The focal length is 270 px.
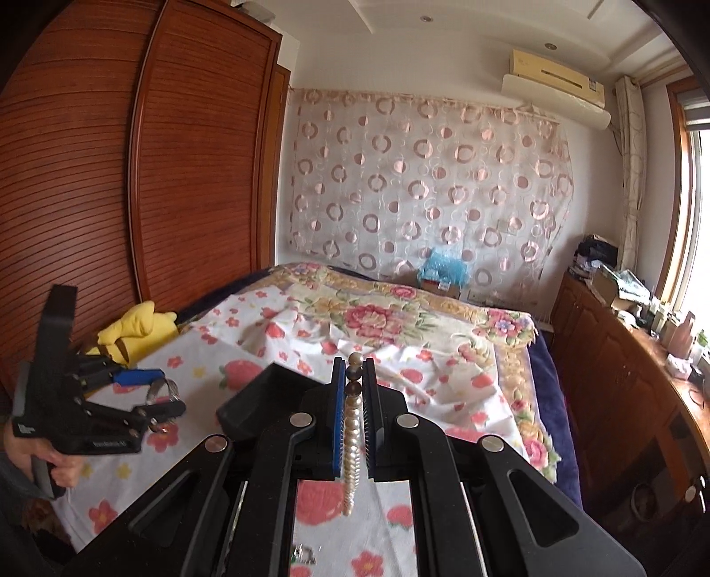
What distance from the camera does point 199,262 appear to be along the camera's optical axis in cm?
106.4

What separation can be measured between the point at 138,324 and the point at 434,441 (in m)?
0.79

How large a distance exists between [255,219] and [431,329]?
1053 mm

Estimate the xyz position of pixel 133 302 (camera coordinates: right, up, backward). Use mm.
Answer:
(-843, -13, -792)

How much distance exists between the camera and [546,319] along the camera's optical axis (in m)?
1.85

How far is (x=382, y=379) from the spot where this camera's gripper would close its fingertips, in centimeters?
74.7

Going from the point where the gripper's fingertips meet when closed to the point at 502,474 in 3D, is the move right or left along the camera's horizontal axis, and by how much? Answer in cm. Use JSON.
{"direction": "right", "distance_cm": 3.8}

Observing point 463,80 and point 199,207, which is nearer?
point 199,207

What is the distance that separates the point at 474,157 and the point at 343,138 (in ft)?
3.38

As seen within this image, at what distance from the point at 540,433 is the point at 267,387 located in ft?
2.61

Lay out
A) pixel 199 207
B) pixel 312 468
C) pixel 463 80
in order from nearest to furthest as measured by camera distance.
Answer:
pixel 312 468, pixel 199 207, pixel 463 80

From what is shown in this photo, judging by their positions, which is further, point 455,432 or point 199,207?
point 199,207

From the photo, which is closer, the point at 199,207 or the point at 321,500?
the point at 321,500

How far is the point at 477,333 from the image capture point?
117.5cm

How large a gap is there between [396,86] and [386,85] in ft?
0.27

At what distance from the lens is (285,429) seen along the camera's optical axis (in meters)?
0.07

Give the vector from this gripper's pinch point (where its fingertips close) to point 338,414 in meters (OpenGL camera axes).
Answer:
(-0.006, -0.002, 0.043)

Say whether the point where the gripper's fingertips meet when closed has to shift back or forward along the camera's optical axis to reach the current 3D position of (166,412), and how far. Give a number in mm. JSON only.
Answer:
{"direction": "forward", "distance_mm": 54}

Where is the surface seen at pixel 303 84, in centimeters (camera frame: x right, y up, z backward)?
(-44.1, 188.3, -181.8)

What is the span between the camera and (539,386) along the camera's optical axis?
84.1 centimetres

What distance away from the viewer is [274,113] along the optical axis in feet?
5.95

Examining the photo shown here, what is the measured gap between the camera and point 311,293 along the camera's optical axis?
135.3 cm

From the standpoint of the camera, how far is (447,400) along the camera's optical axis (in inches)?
29.46

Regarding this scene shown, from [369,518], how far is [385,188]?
2.07m

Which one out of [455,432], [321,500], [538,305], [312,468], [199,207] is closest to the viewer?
[312,468]

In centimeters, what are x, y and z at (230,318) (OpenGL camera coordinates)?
(-46.2, -7.4, -95.2)

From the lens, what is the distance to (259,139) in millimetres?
1159
